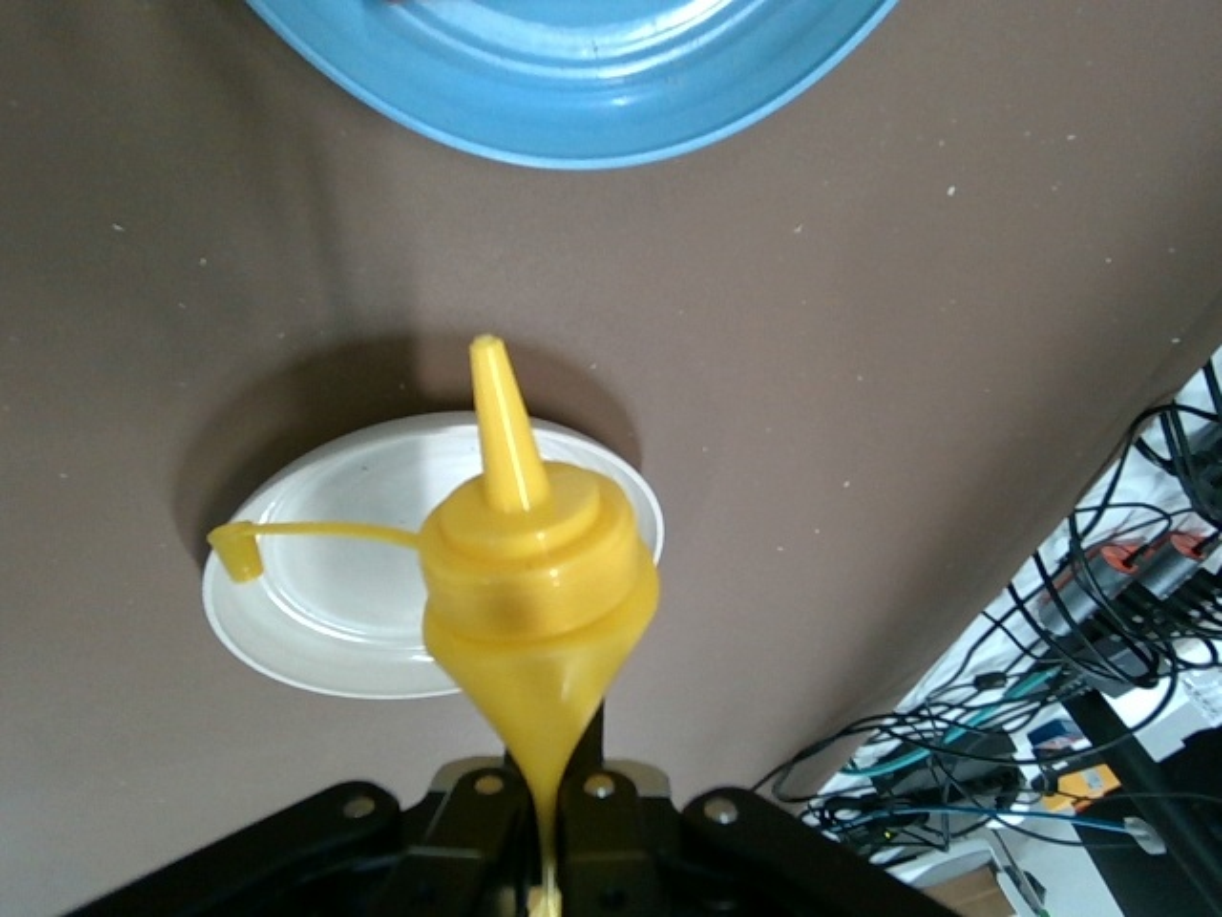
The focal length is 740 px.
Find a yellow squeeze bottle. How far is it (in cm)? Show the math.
Position in the image: (537, 564)
Edges: (428, 601), (625, 656)
Apparent span = √((625 − 428)² + (656 − 601)²) = 205 px
Actual span ≈ 3.6 cm
Distance from the camera = focal length × actual span ÷ apparent span = 740 × 3.6 ÷ 205 = 13.0 cm
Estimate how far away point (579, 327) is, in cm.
28.3
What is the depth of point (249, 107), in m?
0.199
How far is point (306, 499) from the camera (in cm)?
29.5
